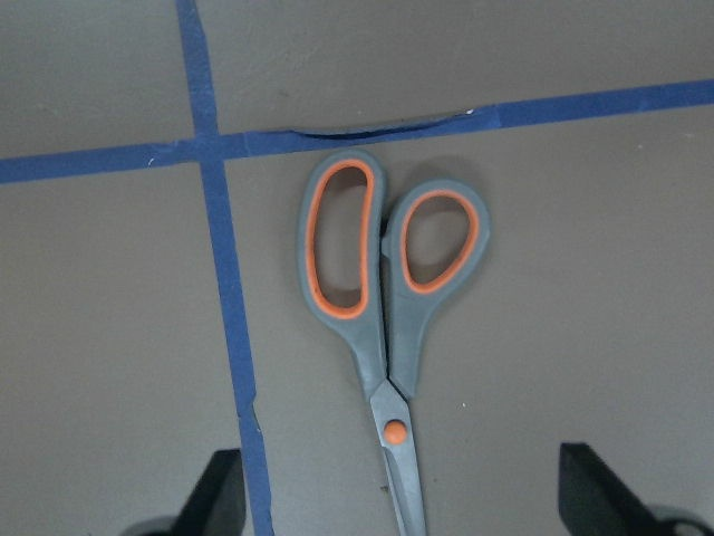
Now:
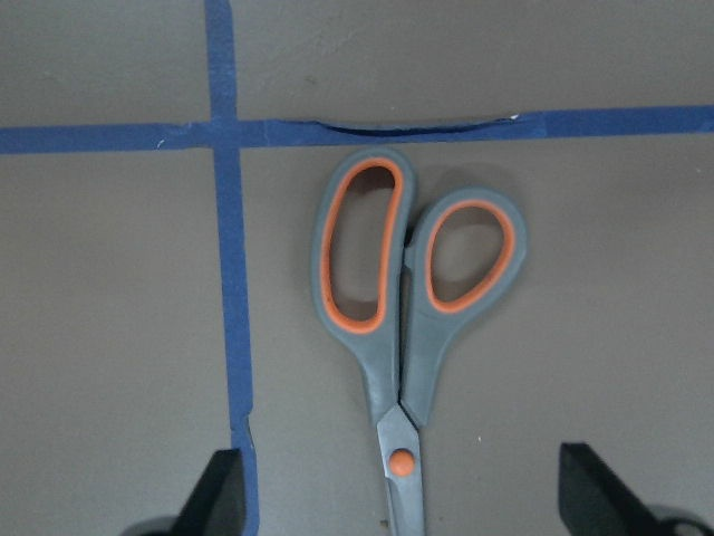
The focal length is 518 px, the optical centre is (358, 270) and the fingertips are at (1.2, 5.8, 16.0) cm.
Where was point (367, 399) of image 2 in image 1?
[359, 377]
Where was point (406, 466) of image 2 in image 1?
[399, 435]
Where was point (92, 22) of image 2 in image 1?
[77, 56]
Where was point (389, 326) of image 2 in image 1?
[373, 310]
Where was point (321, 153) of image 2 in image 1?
[298, 159]
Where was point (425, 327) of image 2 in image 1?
[405, 308]
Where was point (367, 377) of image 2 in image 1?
[357, 358]
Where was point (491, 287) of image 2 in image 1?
[461, 267]
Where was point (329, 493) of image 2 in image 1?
[333, 466]
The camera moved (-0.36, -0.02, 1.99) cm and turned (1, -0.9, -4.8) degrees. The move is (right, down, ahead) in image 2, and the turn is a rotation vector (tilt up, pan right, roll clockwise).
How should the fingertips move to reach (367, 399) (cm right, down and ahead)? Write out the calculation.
In image 1: (359, 377)
Lens distortion: small, but the parallax is too slight for a reliable depth
Estimated depth ≈ 19.8 cm
Right of the camera = (x − centre x) × depth / focal length = (367 − 358) × 19.8 / 518 = 0.3 cm
Down from the camera = (y − centre y) × depth / focal length = (399 − 270) × 19.8 / 518 = 4.9 cm
From the fingertips = (right, down, depth) − fingertips = (0.3, 4.9, 19.8) − (1.2, 5.8, 16.0) = (-0.9, -0.9, 3.8) cm
Would the fingertips close on that exact spot? no
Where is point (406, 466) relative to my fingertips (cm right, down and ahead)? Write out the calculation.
In image 1: (399, 435)
Lens distortion: small
Without the rotation = (399, 435) rotated by (-1, 0.9, 4.8) degrees = (393, 448)
Disparity in y = 448 − 466 = -18 px
Pixels from centre = 448 − 270 = 178 px
Depth = (focal length × move down − pixels from centre × move ahead) / disparity = (518 × (-0.02) − 178 × 1.99) / (-18) = (-10.36 − 354.22) / (-18) = -364.58 / (-18) = 20.3 cm
Right of the camera = (x − centre x) × depth / focal length = (406 − 358) × 20.3 / 518 = 1.9 cm
Down from the camera = (y − centre y) × depth / focal length = (466 − 270) × 20.3 / 518 = 7.7 cm
From the fingertips = (right, down, depth) − fingertips = (1.9, 7.7, 20.3) − (1.2, 5.8, 16.0) = (0.7, 1.9, 4.3) cm
Would the fingertips close on that exact spot? no
